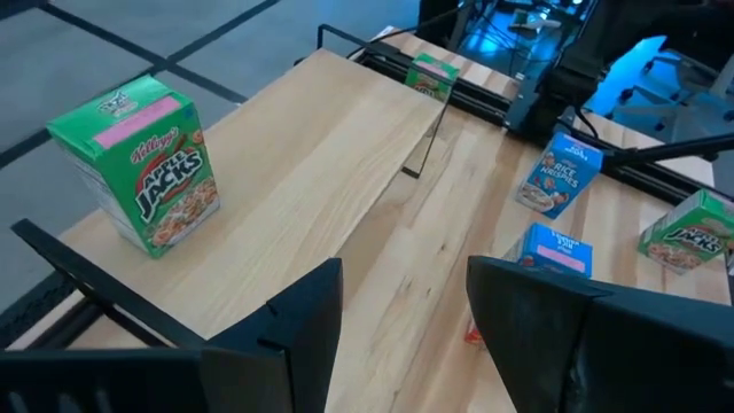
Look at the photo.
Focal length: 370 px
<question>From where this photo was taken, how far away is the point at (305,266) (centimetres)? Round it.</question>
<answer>32 cm</answer>
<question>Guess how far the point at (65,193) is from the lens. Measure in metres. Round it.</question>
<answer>1.40 m</answer>
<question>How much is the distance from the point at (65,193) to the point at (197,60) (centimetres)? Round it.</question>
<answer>100 cm</answer>
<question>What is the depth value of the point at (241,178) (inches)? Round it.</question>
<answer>14 in</answer>
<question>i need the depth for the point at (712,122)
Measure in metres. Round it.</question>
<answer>2.48 m</answer>
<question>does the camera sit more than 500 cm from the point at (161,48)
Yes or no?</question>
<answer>no</answer>
